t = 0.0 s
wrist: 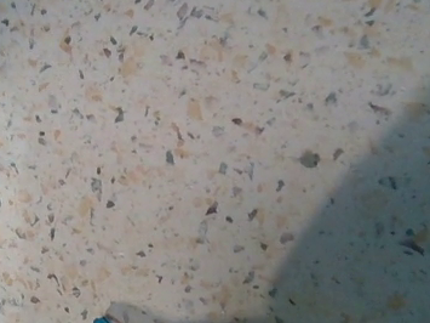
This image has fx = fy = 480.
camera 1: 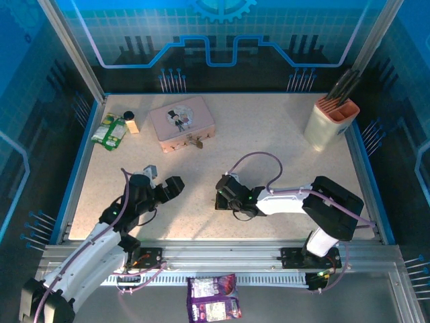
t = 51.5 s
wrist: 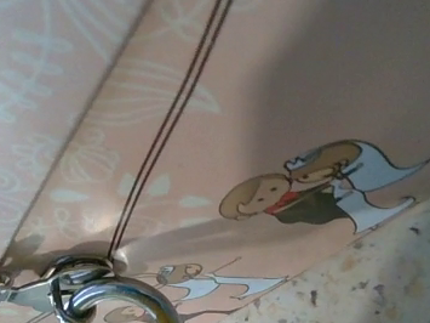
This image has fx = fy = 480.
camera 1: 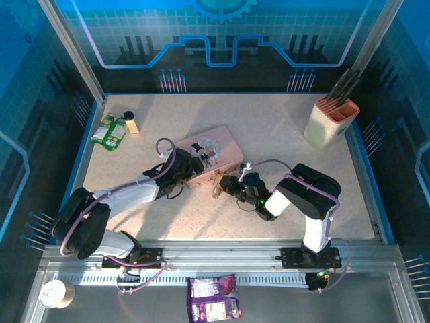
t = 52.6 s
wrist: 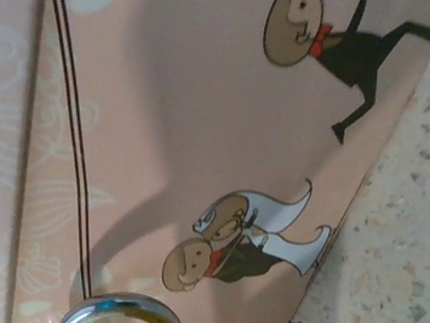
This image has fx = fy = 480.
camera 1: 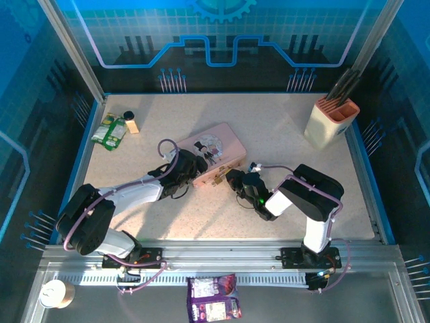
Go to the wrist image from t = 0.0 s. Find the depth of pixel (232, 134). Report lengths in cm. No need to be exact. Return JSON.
{"estimate_cm": 10}
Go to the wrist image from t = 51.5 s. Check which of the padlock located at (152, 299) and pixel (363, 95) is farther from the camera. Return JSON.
{"estimate": "padlock located at (152, 299)"}
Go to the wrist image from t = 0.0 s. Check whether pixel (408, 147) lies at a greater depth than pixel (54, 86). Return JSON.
{"estimate": false}
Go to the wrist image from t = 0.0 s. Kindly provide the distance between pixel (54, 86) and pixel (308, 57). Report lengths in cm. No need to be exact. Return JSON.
{"estimate_cm": 6}
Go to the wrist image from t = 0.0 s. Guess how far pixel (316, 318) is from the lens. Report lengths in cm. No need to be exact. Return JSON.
{"estimate_cm": 9}
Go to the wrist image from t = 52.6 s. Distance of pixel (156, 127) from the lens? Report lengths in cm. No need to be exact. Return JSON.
{"estimate_cm": 7}
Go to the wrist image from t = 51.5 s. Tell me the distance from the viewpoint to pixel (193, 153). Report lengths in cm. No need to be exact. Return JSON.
{"estimate_cm": 7}
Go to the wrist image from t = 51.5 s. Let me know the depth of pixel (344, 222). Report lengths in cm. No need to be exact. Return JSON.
{"estimate_cm": 10}
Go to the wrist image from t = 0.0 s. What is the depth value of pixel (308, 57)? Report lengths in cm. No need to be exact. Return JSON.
{"estimate_cm": 10}
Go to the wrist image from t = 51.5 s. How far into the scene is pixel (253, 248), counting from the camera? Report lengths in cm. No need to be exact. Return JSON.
{"estimate_cm": 10}
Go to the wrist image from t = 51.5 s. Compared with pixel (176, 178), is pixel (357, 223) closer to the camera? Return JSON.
{"estimate": false}
